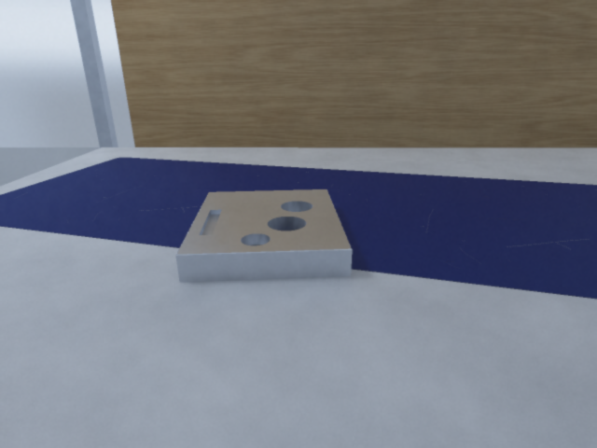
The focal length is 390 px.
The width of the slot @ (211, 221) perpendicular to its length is 0.9 cm.
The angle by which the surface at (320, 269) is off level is 90 deg.
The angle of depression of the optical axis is 22 deg.
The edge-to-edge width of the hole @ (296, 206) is 2.7 cm.
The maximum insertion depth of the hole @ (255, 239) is 0.8 cm.
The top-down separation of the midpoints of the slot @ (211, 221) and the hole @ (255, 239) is 4.9 cm.
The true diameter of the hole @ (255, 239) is 2.0 cm.
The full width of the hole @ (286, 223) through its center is 2.9 cm.
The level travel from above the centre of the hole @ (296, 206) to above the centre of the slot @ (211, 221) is 7.1 cm.
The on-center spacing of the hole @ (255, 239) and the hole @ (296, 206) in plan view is 7.1 cm.
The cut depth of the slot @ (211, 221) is 0.4 cm.
